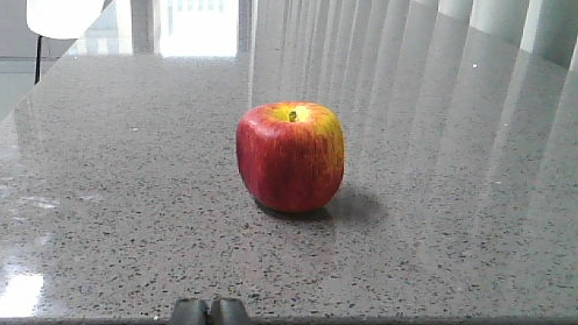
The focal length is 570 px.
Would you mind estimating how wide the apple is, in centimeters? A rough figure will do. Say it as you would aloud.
seven centimetres
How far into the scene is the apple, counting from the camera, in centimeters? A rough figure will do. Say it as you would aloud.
thirty-five centimetres
